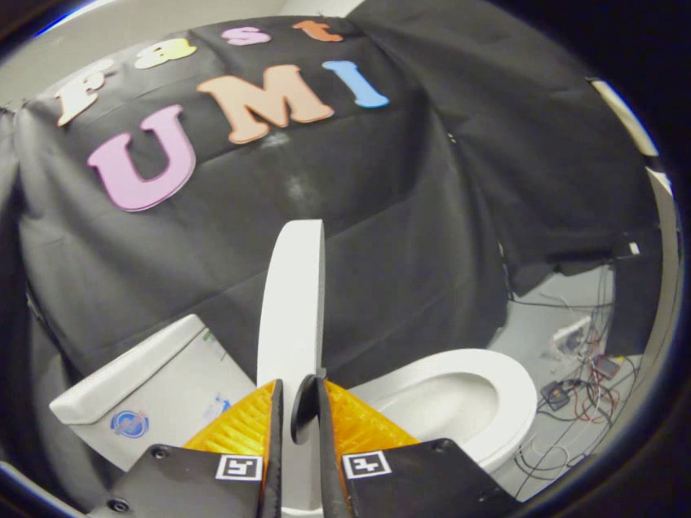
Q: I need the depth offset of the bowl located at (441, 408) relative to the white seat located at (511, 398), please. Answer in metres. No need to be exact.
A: 0.11 m
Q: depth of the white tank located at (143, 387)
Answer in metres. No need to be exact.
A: 0.24 m
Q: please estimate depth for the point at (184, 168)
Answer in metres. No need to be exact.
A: 0.55 m
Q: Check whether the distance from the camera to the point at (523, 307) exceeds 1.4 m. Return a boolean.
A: false
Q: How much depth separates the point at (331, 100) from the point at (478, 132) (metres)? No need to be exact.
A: 0.17 m
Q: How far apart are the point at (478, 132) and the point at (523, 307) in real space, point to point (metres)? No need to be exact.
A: 0.81 m
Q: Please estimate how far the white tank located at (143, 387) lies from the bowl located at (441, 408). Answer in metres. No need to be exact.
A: 0.48 m
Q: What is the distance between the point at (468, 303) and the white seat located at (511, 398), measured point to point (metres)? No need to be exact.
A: 0.68 m
